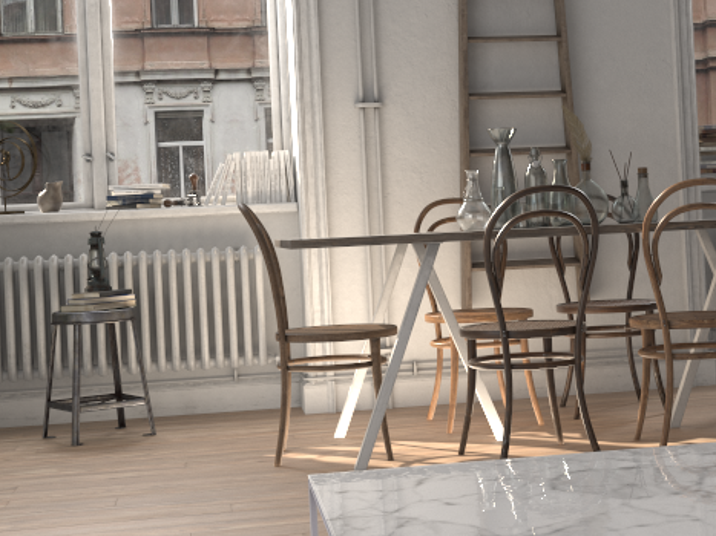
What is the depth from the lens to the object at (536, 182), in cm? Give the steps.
Edges: (538, 148), (538, 224)
Real size across the line of sight ≈ 28.6 cm
Apparent size = 224 − 148 = 76 px
Focal length ≈ 1360 px
Distance from the camera = focal length × real size / apparent size = 1360 × 28.6 / 76 = 511.8 cm
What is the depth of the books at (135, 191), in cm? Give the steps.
Edges: (108, 190), (162, 191)
Real size across the line of sight ≈ 24.6 cm
Apparent size = √((162 − 108)² + (191 − 190)²) = 54 px
Distance from the camera = focal length × real size / apparent size = 1360 × 24.6 / 54 = 619.6 cm
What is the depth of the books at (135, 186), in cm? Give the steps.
Edges: (108, 186), (170, 186)
Real size across the line of sight ≈ 28.5 cm
Apparent size = 170 − 108 = 62 px
Distance from the camera = focal length × real size / apparent size = 1360 × 28.5 / 62 = 625.2 cm
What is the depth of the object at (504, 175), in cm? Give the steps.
Edges: (488, 129), (492, 214)
Real size across the line of sight ≈ 32.4 cm
Apparent size = √((492 − 488)² + (214 − 129)²) = 85 px
Distance from the camera = focal length × real size / apparent size = 1360 × 32.4 / 85 = 518.4 cm
